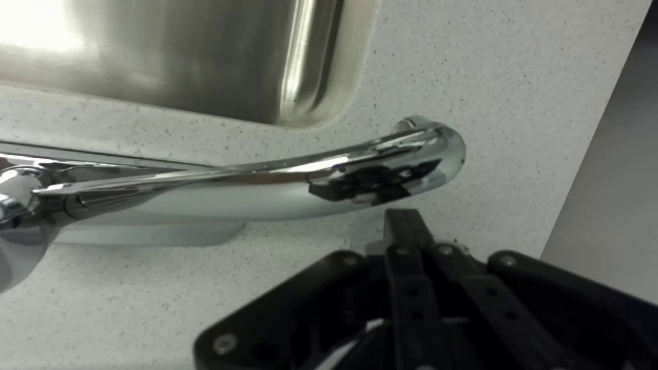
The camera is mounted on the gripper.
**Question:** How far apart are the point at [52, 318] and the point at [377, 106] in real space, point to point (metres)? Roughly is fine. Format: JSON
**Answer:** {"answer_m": 0.28}

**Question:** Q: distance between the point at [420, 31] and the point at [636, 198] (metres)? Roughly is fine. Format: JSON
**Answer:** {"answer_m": 0.49}

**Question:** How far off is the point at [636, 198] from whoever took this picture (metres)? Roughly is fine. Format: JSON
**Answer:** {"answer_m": 0.55}

